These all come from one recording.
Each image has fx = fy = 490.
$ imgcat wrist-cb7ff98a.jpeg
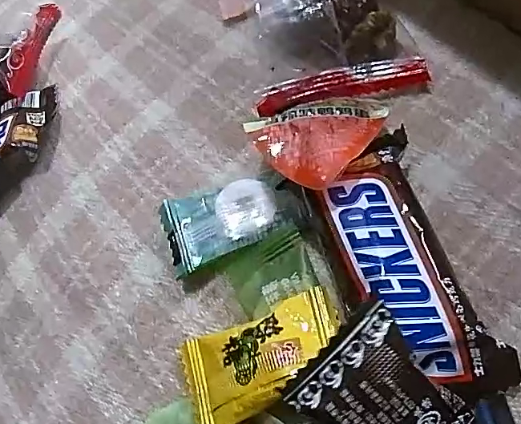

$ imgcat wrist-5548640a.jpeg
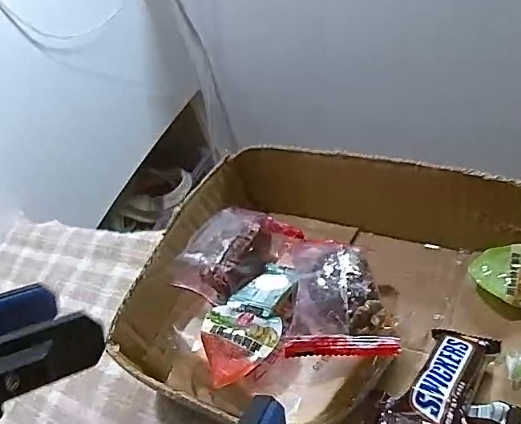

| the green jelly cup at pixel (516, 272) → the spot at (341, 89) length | 53.7 centimeters |
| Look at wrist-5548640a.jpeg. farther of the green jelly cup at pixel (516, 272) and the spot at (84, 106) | the spot at (84, 106) |
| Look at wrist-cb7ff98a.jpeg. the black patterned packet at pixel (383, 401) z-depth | 9.8 centimeters |
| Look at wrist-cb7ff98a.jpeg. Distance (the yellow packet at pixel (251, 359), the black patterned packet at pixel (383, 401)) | 3.7 centimeters |
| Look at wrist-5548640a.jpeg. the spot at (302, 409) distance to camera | 22.8 centimeters |
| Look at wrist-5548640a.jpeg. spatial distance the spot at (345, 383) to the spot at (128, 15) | 63.0 centimeters |
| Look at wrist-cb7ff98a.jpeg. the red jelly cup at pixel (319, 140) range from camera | 12.6 centimeters |
